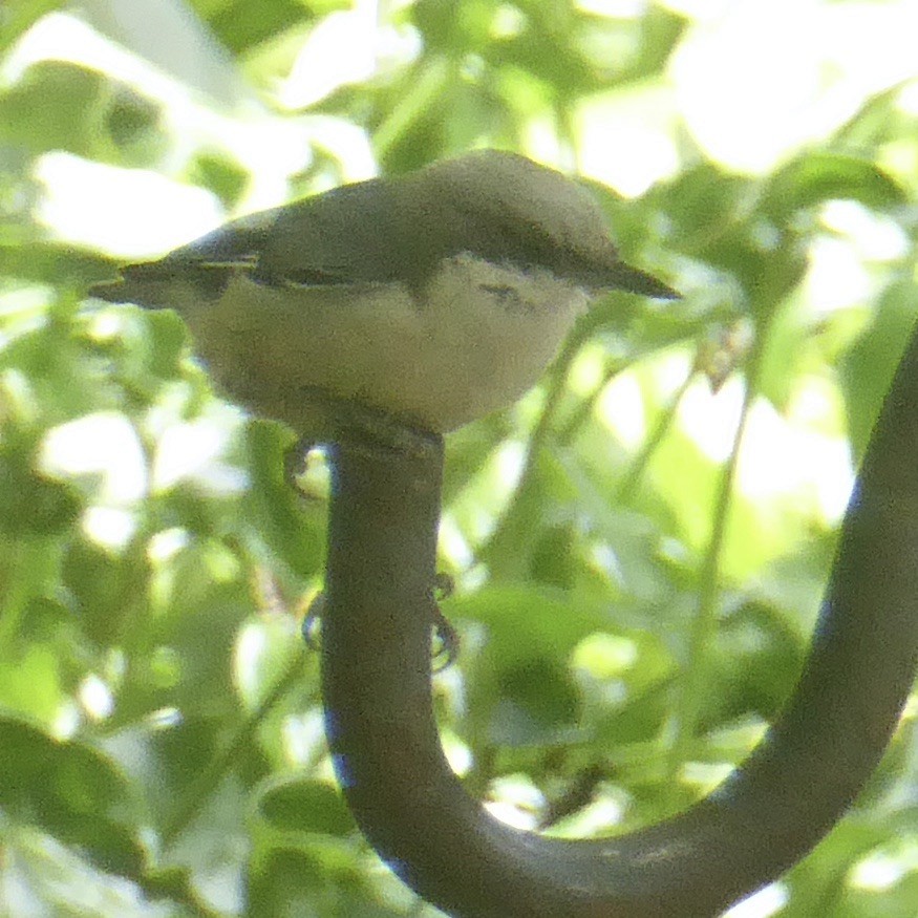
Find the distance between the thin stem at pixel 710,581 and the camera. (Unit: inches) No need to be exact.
18
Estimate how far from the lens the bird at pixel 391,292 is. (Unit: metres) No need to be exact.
0.42
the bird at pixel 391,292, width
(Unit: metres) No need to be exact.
0.04
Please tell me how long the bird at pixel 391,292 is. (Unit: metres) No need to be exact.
0.10
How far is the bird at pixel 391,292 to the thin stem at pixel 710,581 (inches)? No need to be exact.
3
